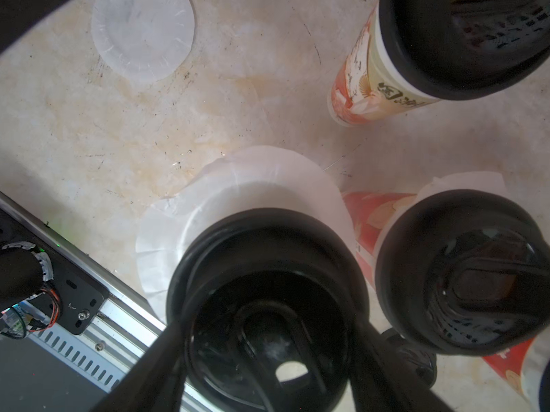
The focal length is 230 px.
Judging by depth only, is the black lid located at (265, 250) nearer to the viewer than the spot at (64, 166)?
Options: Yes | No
Yes
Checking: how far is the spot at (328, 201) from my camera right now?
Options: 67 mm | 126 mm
126 mm
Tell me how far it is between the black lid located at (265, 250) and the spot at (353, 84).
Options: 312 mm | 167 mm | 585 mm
167 mm
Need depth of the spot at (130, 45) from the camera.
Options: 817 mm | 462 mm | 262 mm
262 mm
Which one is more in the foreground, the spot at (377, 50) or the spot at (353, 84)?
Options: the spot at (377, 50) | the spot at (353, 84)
the spot at (377, 50)
